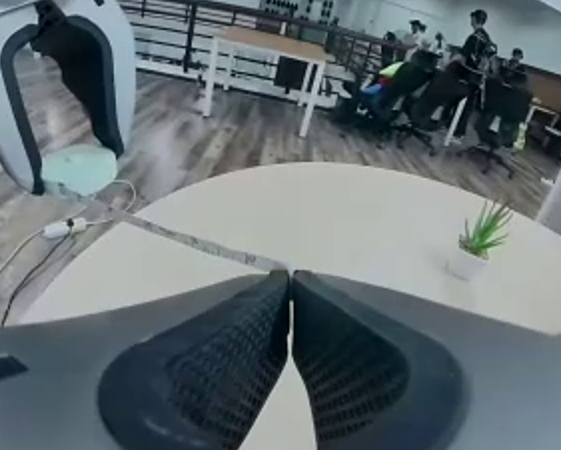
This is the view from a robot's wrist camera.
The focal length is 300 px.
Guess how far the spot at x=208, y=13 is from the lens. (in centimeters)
It's 311.4 cm away.

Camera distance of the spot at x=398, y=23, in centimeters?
Roughly 381.4 cm from the viewpoint.

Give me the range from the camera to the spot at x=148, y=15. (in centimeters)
Somewhere near 304.4 cm.

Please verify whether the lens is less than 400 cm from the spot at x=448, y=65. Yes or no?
yes

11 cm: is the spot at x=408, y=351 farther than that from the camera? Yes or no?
no

